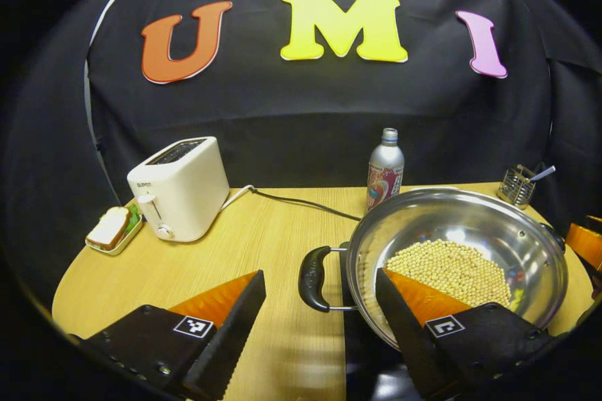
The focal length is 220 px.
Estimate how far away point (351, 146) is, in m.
0.591
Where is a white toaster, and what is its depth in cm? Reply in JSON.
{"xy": [179, 183], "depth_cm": 28.8}
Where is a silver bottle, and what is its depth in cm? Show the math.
Location: (385, 159)
Endpoints: (368, 168), (402, 171)
Size in pixels = √((402 - 368)² + (171 - 168)²) = 34 px
Physical size ≈ 5.5 cm
Distance from the camera = focal length × physical size / size in pixels = 220 × 5.5 / 34 = 35.6 cm
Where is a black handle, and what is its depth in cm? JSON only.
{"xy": [307, 280], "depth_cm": 14.6}
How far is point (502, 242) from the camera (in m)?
0.220
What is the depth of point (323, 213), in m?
0.423
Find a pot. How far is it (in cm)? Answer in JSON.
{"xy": [446, 214], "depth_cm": 25.9}
